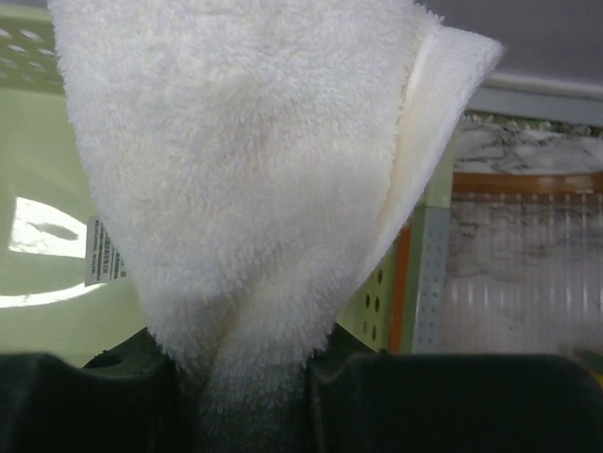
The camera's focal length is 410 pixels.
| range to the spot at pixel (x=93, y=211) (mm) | 238 |
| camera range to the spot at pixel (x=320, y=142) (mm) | 77 |
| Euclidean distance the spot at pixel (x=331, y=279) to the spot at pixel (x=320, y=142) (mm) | 26 |
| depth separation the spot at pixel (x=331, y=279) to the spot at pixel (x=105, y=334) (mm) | 158 |
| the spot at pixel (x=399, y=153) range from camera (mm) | 82 |
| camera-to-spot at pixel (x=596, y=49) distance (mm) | 241 |
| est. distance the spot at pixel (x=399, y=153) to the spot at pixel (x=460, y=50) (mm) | 23 |
